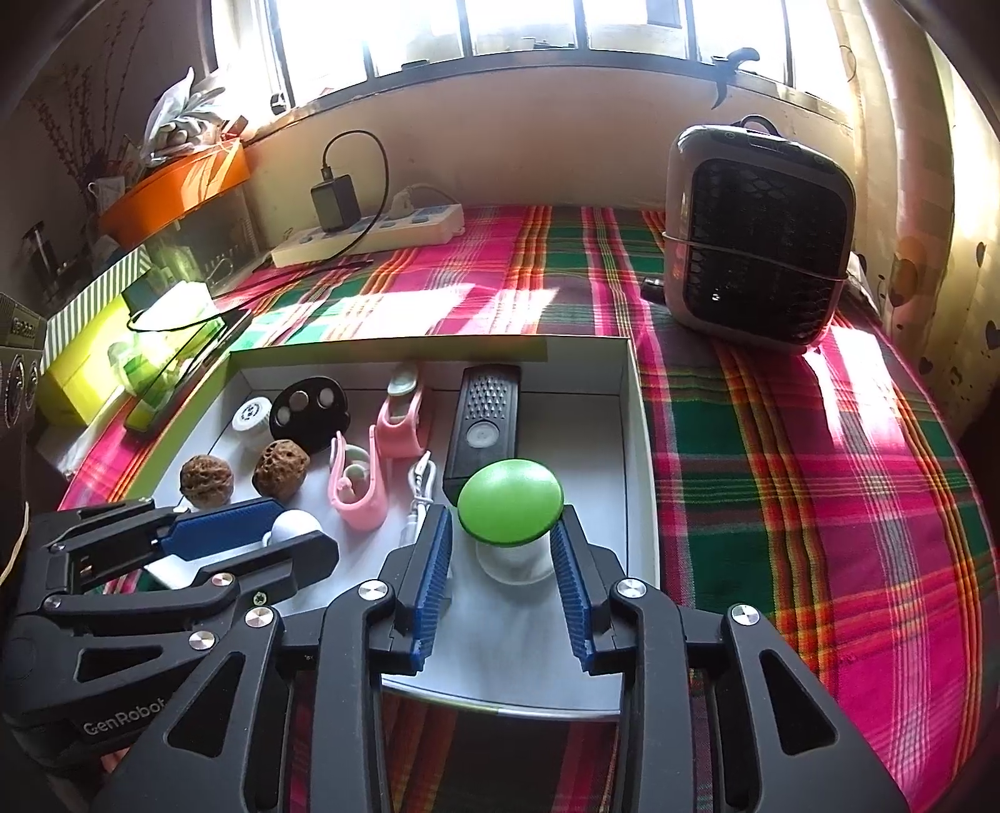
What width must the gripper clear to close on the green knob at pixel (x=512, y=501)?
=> Best guess: 3.2 centimetres.
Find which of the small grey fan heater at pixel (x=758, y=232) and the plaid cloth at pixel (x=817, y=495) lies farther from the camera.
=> The small grey fan heater.
